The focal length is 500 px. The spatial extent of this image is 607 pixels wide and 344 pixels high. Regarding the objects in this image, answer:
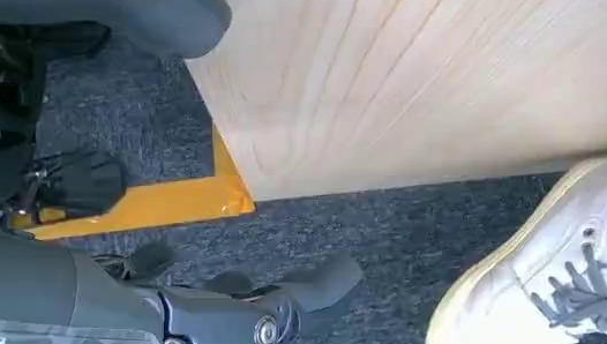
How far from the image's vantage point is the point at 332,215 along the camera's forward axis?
2.589ft

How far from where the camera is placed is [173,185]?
79.3 cm

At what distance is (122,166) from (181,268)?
0.19 meters

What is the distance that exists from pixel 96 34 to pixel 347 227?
0.52m

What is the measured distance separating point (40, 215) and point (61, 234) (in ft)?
0.16

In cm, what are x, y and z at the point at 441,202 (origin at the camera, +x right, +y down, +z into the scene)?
(20.6, 4.5, 80.6)

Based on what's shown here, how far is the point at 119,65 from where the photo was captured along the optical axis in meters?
0.81

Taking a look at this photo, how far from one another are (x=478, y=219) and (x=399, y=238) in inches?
4.85

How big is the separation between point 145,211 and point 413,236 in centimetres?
41.8

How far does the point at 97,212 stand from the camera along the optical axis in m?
0.77

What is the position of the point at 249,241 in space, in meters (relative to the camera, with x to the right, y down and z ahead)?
(-0.085, 0.107, 0.774)

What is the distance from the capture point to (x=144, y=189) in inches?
30.97

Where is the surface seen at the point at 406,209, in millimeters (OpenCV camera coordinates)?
(154, 56, 800)

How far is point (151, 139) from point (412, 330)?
1.632 ft

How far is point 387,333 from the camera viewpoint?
768 mm

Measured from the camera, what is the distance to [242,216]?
2.565ft

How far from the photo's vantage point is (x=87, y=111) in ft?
2.61

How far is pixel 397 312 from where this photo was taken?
0.78 metres
